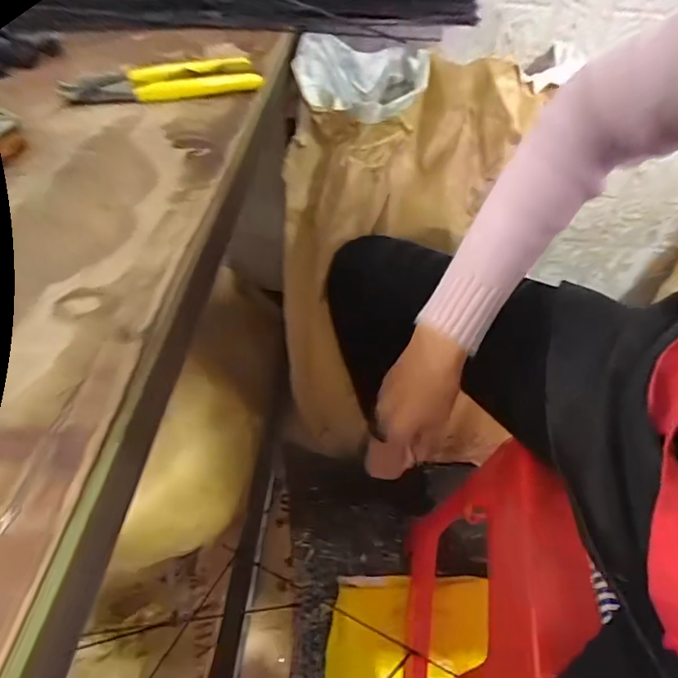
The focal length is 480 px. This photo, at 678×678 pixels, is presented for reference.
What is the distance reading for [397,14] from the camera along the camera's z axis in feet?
1.741

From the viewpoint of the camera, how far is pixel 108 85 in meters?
0.397

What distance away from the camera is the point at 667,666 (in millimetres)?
267

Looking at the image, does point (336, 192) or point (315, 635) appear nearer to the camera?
point (336, 192)

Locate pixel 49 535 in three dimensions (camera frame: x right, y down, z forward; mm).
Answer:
(-108, 73, 177)

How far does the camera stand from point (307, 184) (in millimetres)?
629

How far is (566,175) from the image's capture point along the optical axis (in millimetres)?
370

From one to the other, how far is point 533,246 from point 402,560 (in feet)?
2.224

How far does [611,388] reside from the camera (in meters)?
0.382

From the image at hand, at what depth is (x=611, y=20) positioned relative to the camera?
0.632m

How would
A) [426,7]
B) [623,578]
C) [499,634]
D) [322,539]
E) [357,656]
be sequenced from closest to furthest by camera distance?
[623,578] < [499,634] < [426,7] < [357,656] < [322,539]

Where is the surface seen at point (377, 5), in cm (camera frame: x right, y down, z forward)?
(4.3, -37.7, 53.8)

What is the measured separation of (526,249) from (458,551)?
69.1 centimetres

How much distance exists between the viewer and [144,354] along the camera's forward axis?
0.239 meters

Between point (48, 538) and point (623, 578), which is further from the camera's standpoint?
point (623, 578)

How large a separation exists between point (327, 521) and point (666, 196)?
0.841m

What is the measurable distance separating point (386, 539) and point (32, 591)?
31.25 inches

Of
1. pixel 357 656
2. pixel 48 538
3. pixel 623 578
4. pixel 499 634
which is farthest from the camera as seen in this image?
pixel 357 656

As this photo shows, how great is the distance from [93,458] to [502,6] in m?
0.718

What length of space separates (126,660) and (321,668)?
11.99 inches

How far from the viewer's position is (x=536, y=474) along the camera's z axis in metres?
0.500

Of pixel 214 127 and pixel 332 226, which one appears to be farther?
pixel 332 226

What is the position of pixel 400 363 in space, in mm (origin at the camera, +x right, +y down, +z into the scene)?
(57, 23, 437)
